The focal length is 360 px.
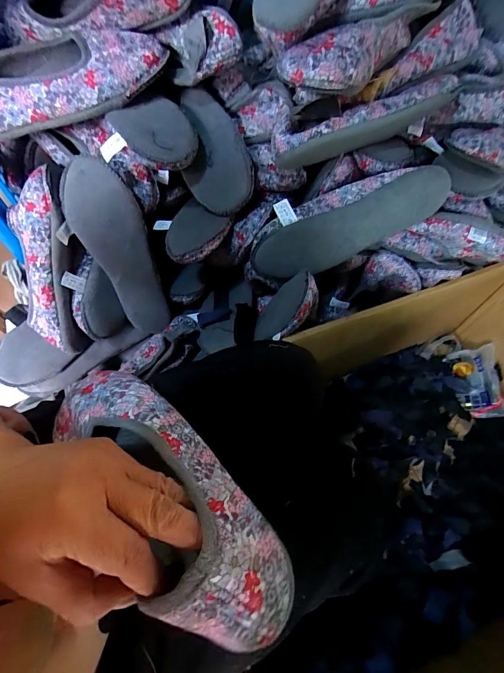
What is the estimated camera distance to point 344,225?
458mm

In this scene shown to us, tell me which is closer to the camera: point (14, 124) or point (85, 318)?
point (14, 124)

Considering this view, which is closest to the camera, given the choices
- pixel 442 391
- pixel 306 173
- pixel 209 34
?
pixel 209 34

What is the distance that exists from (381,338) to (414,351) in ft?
0.615

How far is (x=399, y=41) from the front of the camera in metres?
0.428

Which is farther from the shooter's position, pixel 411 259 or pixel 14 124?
pixel 411 259

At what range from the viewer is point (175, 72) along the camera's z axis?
0.428 meters

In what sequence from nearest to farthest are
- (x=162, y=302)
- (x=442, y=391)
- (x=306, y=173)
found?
1. (x=306, y=173)
2. (x=162, y=302)
3. (x=442, y=391)

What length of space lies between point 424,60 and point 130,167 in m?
0.402

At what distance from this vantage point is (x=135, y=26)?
0.381m

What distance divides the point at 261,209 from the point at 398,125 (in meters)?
0.207

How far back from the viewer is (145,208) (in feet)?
1.624

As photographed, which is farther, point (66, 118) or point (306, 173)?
point (306, 173)

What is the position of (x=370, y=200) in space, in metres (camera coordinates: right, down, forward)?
(0.150, -0.172, 0.450)

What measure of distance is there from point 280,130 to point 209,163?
0.310 feet

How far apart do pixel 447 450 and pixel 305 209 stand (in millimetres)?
567

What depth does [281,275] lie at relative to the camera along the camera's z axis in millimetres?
508

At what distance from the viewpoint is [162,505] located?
18.8 centimetres

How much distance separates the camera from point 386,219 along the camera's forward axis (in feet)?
1.513

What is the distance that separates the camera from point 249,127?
45.8 cm

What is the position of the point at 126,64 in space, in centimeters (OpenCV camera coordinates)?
(-13.5, -29.3, 38.4)

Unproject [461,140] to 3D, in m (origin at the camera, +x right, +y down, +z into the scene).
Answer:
(0.266, -0.248, 0.452)
